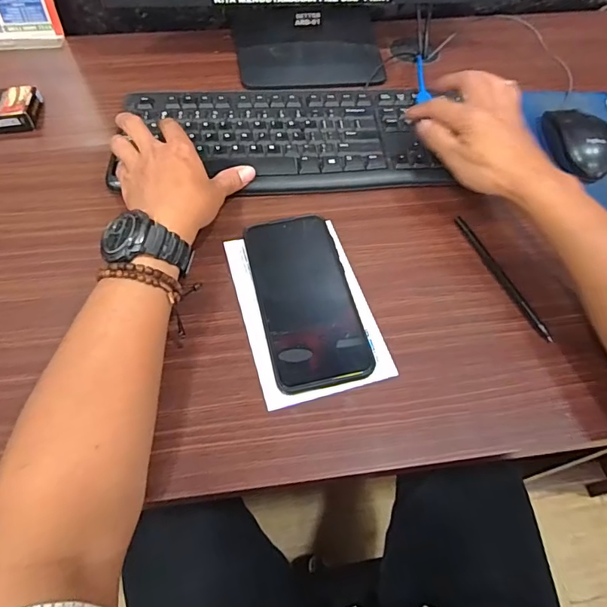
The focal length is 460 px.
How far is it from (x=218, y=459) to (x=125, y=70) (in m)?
0.49

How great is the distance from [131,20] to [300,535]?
0.99 meters

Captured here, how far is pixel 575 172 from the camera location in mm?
491

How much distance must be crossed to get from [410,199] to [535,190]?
4.82 inches

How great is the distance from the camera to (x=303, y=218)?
0.43 meters

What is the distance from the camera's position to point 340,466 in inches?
13.57

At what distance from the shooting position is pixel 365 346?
1.233ft

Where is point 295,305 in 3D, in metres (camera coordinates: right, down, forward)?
(-0.008, 0.000, 0.392)

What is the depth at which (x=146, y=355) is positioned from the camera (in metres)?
0.31

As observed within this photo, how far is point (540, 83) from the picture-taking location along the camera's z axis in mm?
589

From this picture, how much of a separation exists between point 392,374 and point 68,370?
0.777 ft

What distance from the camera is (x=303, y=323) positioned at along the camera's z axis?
385mm

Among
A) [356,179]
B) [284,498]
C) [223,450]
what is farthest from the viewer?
[284,498]

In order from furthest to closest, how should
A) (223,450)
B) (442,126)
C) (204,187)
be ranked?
(442,126)
(204,187)
(223,450)

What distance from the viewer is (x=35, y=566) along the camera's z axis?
243mm

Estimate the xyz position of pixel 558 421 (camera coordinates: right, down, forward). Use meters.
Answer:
(0.197, 0.089, 0.378)

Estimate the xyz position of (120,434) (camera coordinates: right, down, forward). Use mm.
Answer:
(-113, 80, 287)

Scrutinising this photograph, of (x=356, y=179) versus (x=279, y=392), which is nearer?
(x=279, y=392)

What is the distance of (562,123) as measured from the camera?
49.6 cm

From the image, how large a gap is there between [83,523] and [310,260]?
0.836 ft

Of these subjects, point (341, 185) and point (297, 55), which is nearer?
point (341, 185)

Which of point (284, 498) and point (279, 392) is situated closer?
point (279, 392)

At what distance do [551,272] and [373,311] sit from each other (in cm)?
18.1
